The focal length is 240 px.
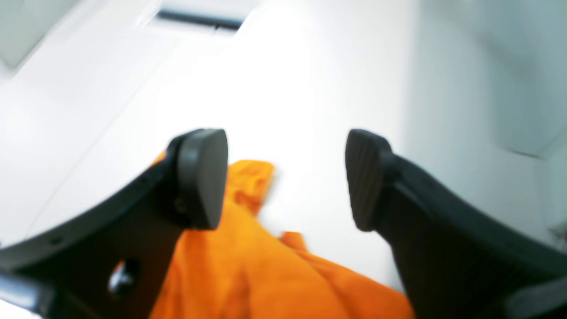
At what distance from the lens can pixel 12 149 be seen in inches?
13.87

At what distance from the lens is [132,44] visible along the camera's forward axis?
1.453 ft

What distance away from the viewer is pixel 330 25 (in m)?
0.433

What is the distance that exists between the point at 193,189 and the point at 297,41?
0.407m

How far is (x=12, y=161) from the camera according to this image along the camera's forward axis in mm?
343

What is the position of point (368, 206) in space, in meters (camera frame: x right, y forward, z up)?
(0.029, 0.085, -0.016)

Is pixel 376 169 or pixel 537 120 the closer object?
pixel 376 169

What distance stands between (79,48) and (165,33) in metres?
0.162

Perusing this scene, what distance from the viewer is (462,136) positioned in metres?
0.319

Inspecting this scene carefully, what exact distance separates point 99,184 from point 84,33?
0.350 metres

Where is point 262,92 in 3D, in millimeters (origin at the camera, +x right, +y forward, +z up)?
(-34, 373, 103)

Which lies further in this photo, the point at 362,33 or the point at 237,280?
the point at 362,33

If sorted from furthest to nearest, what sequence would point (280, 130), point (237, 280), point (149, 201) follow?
point (280, 130) → point (237, 280) → point (149, 201)

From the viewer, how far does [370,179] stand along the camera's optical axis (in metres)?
0.085

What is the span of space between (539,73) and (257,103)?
0.375 meters

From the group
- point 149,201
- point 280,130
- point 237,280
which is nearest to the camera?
point 149,201

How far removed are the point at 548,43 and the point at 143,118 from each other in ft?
1.819

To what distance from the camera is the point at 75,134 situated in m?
0.358

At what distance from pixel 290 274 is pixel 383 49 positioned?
0.369 m

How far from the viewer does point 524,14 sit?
348mm

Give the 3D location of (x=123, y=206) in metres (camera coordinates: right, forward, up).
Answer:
(-0.043, 0.064, -0.012)

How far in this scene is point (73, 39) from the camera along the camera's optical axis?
0.462 meters
